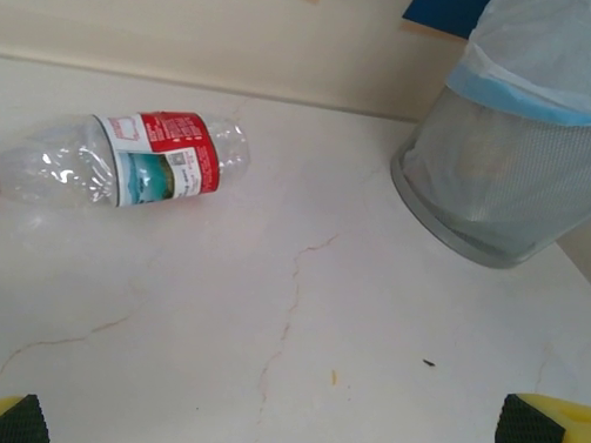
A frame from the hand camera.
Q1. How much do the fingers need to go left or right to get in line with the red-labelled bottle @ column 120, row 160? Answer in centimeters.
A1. 10.5 centimetres left

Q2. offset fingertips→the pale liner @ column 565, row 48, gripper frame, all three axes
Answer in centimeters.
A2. 25.1 centimetres right, 5.6 centimetres up, 34.8 centimetres forward

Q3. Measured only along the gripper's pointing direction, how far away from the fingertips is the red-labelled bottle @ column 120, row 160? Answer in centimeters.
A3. ~25.8 centimetres

